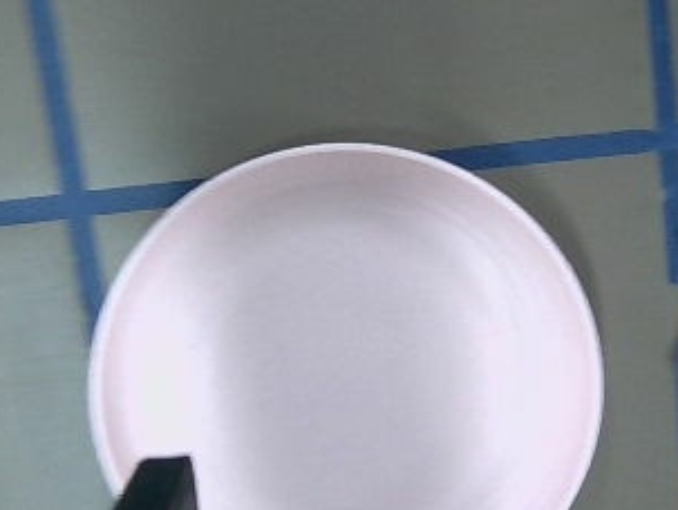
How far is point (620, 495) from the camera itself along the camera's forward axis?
1.480 feet

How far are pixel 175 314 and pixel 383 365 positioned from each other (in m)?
0.086

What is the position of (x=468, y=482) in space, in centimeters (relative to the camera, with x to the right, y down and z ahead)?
(5.5, 9.6, 44.0)

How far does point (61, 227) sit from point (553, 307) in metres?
0.196

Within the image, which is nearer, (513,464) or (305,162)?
(305,162)

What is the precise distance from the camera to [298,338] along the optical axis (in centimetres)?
42.8

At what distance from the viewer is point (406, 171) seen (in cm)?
40.0

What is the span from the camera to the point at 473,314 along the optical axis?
43.0 cm

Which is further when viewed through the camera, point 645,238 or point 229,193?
point 645,238

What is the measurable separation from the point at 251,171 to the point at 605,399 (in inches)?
7.09

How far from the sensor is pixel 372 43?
411 millimetres

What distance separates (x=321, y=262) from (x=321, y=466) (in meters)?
0.086

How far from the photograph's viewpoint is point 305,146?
0.418m

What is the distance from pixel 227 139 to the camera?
41.6 centimetres

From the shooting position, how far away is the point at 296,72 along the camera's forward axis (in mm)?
412

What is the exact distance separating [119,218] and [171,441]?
0.300ft

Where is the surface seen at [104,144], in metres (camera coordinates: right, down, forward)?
(-0.090, -0.043, 0.414)

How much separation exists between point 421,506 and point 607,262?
12.9 centimetres

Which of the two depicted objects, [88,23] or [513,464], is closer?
[88,23]

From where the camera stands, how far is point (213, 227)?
0.407 m

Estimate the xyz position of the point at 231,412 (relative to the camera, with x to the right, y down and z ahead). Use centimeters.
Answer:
(-4.3, 6.4, 43.1)
